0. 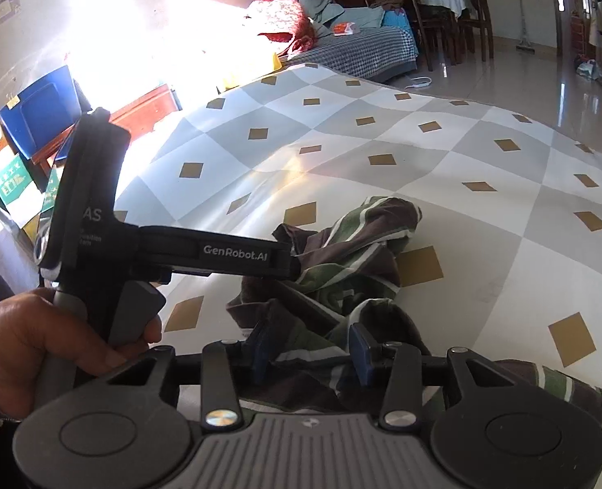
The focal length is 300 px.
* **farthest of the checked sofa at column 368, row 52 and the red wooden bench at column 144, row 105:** the checked sofa
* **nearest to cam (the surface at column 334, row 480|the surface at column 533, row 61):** the surface at column 334, row 480
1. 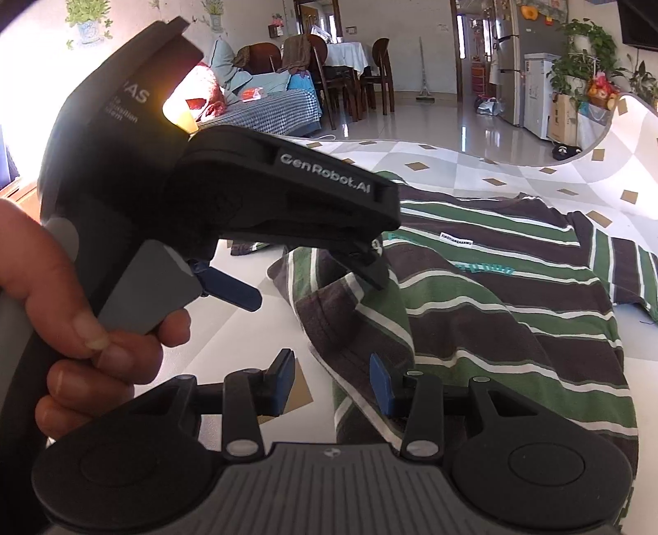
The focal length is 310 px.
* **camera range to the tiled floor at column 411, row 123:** 241 cm
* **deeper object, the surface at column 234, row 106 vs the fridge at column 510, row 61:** the fridge at column 510, row 61
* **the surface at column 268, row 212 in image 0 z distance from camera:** 43 cm
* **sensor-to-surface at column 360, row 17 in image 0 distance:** 164 cm
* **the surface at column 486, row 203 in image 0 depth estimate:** 33 cm
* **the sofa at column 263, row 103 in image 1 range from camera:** 148 cm
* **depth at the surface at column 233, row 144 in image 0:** 66 cm
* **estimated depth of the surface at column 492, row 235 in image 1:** 32 cm
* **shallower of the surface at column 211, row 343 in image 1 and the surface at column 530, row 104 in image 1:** the surface at column 211, row 343 in image 1
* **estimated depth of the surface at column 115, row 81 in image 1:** 7 cm
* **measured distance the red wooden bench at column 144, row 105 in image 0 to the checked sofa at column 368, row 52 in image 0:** 123 cm
